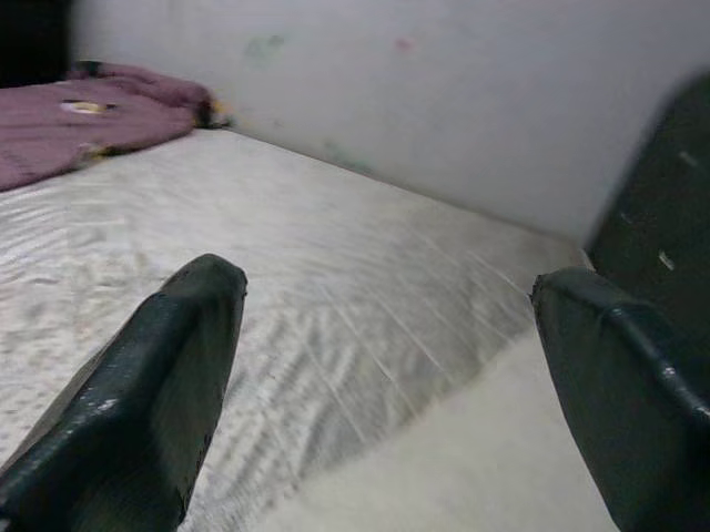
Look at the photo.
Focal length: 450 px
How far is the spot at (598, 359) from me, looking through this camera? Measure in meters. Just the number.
0.077
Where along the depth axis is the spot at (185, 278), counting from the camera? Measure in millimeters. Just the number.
81
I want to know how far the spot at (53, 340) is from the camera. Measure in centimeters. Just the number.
55.9
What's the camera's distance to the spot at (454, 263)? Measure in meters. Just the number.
1.022
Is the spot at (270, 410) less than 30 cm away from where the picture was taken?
No
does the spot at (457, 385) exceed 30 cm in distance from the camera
Yes
